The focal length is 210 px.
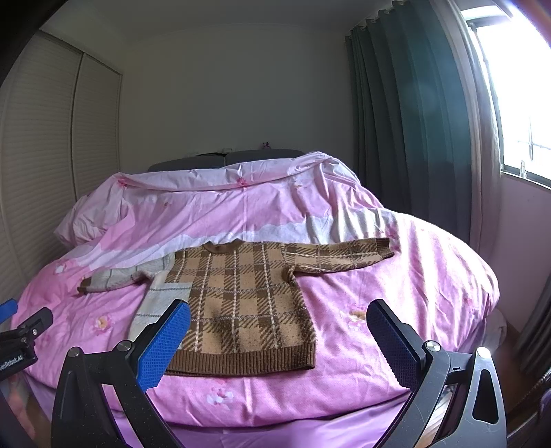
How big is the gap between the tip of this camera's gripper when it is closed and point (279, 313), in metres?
0.33

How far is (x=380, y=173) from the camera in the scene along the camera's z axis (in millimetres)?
1985

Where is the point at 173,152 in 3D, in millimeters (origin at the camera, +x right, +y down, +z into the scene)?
(-1242, -1012, 2178)

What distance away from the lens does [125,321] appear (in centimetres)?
37.8

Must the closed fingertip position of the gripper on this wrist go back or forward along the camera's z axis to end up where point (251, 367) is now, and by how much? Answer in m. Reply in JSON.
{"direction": "forward", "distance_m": 0.195}

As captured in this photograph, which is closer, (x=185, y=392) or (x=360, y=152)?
(x=185, y=392)

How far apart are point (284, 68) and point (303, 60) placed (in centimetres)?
28.2

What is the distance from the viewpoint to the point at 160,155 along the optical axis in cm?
215.3

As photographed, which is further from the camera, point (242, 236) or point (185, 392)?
point (242, 236)

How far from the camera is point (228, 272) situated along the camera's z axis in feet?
1.87

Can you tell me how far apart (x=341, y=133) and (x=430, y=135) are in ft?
4.66

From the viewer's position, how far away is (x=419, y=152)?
1367 mm

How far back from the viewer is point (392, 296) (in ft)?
1.46

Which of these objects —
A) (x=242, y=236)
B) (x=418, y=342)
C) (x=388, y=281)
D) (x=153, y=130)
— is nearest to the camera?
(x=418, y=342)

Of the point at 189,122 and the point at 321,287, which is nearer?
the point at 321,287

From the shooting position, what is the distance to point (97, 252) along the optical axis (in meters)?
0.61

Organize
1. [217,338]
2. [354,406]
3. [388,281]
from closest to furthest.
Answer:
[354,406] < [217,338] < [388,281]

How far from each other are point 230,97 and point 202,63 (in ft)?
2.06

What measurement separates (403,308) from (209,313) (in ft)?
1.46

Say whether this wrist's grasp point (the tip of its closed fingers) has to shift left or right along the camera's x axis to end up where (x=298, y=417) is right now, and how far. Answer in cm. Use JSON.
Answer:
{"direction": "right", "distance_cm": 3.2}

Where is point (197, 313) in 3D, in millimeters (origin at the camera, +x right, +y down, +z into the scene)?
(-177, 167, 423)

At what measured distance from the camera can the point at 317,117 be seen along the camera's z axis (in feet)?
7.65

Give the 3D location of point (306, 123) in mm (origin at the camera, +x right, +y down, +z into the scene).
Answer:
(350, -1392, 2347)

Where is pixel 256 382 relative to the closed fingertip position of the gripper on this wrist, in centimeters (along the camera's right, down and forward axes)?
(-3.8, 21.5, 17.8)

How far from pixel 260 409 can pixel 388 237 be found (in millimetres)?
582

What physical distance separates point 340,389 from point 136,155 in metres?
2.87

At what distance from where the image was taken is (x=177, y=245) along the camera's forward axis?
2.222ft
